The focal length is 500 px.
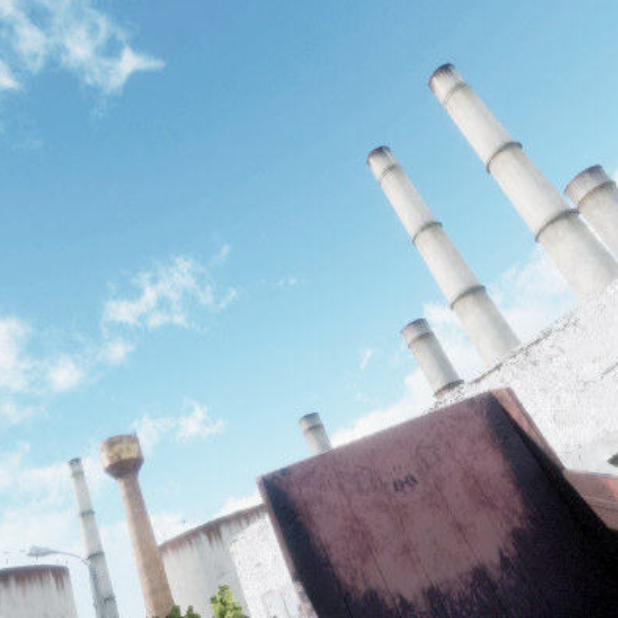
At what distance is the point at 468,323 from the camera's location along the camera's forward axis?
35116 millimetres

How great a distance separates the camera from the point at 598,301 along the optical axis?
1180 centimetres

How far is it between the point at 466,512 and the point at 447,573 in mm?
686

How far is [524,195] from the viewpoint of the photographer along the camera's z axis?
33251 mm

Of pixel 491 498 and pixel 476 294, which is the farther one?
pixel 476 294

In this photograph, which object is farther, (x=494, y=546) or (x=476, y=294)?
(x=476, y=294)

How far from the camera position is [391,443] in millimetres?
5713

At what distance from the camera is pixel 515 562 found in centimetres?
495

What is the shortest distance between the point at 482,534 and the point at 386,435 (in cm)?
144

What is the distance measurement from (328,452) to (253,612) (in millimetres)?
18849

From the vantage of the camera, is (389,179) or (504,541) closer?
(504,541)

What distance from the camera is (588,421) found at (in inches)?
458

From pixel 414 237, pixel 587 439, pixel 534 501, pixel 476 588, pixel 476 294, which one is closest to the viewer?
pixel 476 588

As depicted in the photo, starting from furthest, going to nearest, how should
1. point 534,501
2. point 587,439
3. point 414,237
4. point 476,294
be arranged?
point 414,237 → point 476,294 → point 587,439 → point 534,501

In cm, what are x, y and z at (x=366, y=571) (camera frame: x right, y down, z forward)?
(59, 272, 486)

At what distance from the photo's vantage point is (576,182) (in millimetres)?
77620

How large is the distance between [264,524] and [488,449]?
54.6 ft

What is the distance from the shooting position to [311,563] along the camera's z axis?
4.90 meters

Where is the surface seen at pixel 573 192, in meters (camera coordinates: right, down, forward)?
(37.96, -15.98, 78.14)

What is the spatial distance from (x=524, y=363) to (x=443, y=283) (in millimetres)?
24623

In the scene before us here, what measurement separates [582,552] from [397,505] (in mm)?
1907

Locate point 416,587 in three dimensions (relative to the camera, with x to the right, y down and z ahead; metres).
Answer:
(1.09, 2.83, 4.79)

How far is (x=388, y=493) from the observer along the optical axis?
536 centimetres
